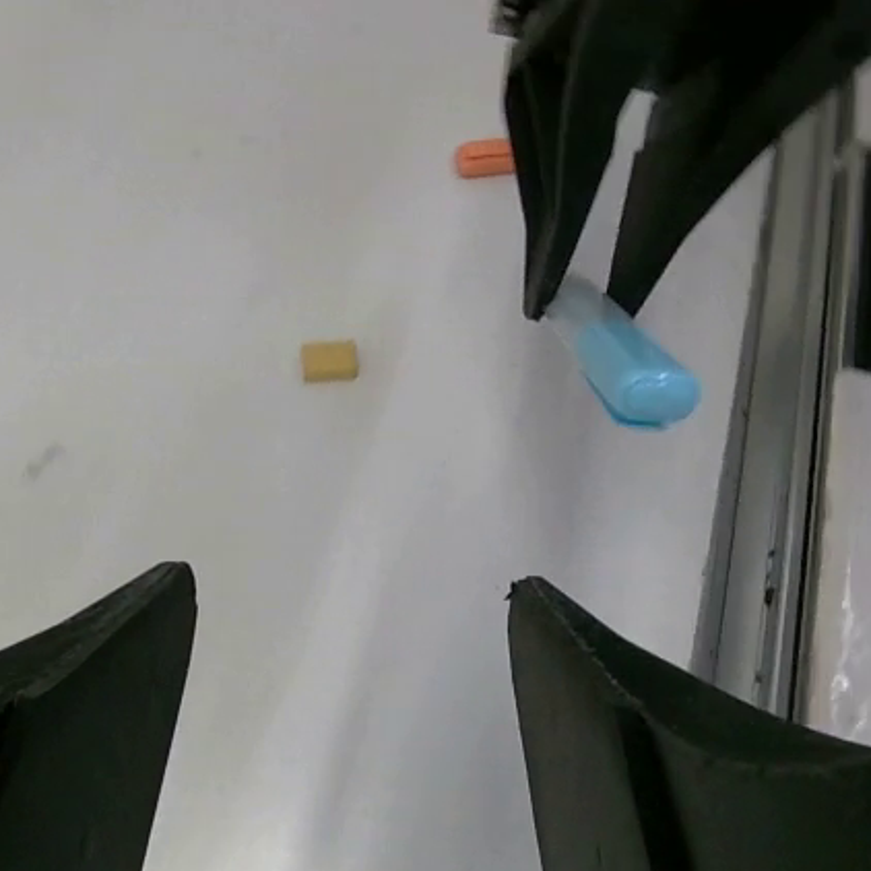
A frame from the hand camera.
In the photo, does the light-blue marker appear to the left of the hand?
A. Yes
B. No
B.

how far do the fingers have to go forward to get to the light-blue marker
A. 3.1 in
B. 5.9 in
A.

